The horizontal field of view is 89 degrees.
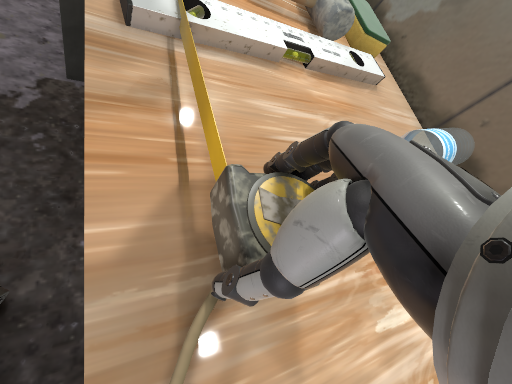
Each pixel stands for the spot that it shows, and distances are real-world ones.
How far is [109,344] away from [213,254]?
0.239 ft

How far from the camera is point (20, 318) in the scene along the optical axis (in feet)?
2.490

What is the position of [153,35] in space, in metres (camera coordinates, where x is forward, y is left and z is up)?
(0.242, 0.095, 0.145)

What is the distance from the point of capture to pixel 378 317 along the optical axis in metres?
0.225

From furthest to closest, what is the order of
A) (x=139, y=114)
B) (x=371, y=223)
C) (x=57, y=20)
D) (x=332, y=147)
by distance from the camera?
1. (x=57, y=20)
2. (x=139, y=114)
3. (x=332, y=147)
4. (x=371, y=223)

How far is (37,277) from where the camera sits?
816 millimetres

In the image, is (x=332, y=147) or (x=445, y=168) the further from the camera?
(x=332, y=147)

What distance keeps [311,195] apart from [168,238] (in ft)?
0.379

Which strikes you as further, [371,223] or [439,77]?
[439,77]

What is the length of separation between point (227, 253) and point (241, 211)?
0.080 ft

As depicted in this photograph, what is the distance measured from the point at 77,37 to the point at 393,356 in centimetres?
134.3

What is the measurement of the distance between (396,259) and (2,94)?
1.427 meters

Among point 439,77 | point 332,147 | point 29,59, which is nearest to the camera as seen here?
point 332,147

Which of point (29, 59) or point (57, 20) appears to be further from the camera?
point (57, 20)

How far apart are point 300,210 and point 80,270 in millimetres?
1031

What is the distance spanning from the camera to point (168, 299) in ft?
0.499

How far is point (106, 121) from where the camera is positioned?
7.16 inches

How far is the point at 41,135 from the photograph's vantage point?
1.002 meters

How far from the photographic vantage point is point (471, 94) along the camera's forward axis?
41.5 centimetres

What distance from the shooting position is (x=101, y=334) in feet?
0.429

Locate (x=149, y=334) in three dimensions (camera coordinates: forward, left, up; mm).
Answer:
(140, 57, -77)

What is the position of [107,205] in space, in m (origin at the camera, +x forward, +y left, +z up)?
(0.158, 0.090, -0.008)

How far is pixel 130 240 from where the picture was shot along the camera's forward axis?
156mm
